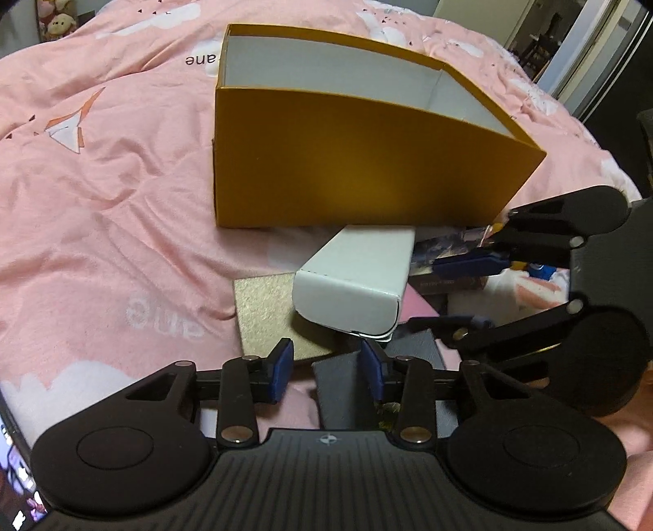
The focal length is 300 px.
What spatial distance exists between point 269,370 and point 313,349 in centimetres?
6.8

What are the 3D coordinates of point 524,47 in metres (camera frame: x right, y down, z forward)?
(2.851, -3.273, 2.780)

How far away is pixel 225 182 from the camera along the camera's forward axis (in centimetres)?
19.8

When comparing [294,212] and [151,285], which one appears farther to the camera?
[294,212]

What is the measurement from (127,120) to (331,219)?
256mm

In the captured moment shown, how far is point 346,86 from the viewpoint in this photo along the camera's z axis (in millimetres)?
351

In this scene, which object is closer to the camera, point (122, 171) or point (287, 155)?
point (287, 155)

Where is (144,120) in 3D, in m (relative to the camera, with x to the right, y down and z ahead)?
(-0.201, -0.168, 0.259)

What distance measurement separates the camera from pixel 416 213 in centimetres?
27.7

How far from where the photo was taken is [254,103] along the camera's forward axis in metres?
0.153

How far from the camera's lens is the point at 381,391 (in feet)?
0.335

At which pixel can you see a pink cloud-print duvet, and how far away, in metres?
[122, 204], 0.215 metres

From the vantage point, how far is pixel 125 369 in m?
0.110

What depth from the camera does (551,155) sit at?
30.3 cm

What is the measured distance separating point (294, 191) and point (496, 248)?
14.9 centimetres

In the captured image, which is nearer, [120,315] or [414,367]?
[414,367]

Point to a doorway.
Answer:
(543,41)

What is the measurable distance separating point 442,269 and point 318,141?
122 mm

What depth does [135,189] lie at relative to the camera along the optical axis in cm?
23.0
